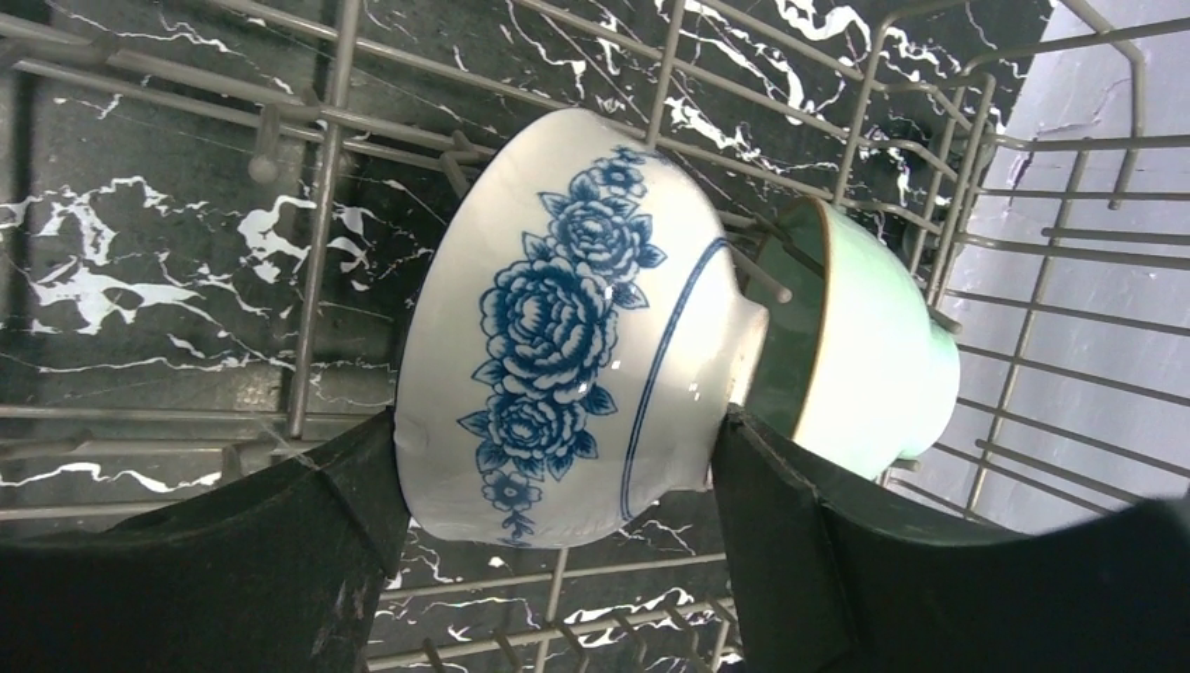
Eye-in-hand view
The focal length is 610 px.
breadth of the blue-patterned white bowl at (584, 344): 6.7cm.
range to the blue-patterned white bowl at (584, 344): 11.5cm.
